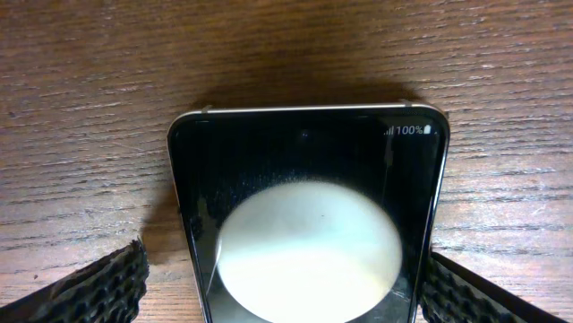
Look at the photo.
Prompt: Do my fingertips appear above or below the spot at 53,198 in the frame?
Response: below

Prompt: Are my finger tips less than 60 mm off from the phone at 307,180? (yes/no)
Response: yes

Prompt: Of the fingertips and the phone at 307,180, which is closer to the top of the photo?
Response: the phone at 307,180

